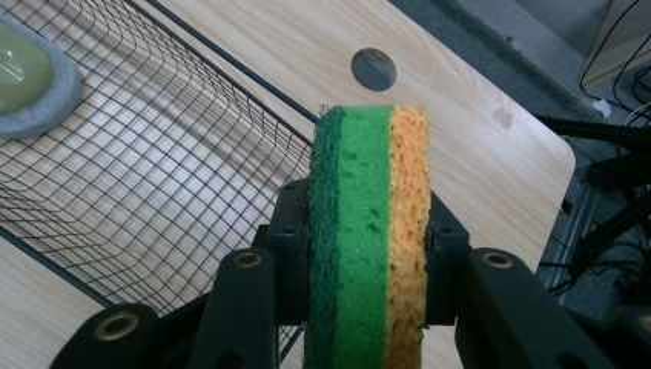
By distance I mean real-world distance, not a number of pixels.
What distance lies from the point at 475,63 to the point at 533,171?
0.946 metres

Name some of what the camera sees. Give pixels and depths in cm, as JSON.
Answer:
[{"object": "sponge", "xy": [369, 231], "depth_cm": 7.2}]

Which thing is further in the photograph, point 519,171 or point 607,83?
point 607,83

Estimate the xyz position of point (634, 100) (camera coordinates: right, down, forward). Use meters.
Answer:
(1.195, -0.322, 1.280)

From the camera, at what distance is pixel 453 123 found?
34.8 centimetres

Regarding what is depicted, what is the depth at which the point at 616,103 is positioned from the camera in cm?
127.0

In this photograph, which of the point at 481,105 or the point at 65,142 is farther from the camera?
the point at 481,105

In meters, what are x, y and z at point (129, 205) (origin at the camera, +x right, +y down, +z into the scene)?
(-0.149, 0.016, 0.254)

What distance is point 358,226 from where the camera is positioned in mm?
72

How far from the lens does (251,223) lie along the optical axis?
0.273 metres

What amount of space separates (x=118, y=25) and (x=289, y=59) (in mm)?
148

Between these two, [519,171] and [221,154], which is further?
[519,171]

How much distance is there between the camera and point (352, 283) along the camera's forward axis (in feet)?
0.232

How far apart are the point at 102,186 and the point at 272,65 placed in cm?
17.6

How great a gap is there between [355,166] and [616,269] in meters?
1.442

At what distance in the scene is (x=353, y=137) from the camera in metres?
0.076

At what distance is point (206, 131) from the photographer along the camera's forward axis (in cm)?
28.2

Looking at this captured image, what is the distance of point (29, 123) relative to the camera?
234 mm
